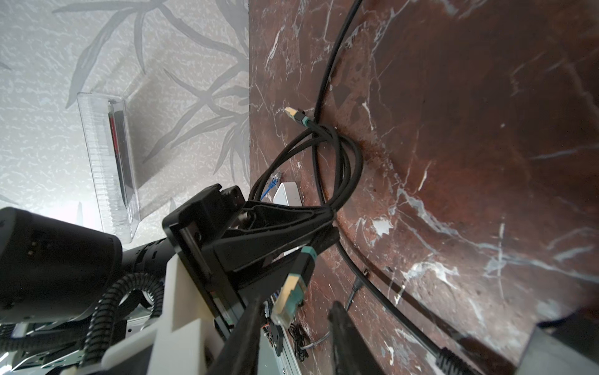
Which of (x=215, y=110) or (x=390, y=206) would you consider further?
(x=215, y=110)

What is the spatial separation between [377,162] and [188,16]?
654 millimetres

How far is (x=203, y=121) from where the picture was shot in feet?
2.130

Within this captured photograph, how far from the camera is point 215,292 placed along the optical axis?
0.144m

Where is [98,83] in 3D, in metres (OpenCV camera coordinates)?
(-0.491, -0.249, 0.534)

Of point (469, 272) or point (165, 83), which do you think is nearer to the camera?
point (469, 272)

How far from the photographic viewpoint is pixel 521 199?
0.325 ft

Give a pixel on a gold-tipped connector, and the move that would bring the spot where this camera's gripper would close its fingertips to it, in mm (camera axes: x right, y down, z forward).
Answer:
(290, 292), offset (0, 2, 20)

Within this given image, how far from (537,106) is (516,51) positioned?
0.026 m

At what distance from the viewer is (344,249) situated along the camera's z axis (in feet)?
0.714

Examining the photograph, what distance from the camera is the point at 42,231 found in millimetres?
120

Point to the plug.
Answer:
(357,283)

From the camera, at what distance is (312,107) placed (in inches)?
10.87

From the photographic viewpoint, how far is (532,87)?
93 mm

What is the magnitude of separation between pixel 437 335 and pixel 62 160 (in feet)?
2.716

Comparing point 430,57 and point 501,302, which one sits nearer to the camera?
point 501,302

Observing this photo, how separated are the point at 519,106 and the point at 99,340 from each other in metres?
0.229

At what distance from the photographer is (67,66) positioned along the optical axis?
19.90 inches

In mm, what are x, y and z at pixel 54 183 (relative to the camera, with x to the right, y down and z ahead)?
(-633, -15, 562)

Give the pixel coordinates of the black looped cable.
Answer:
(359,161)
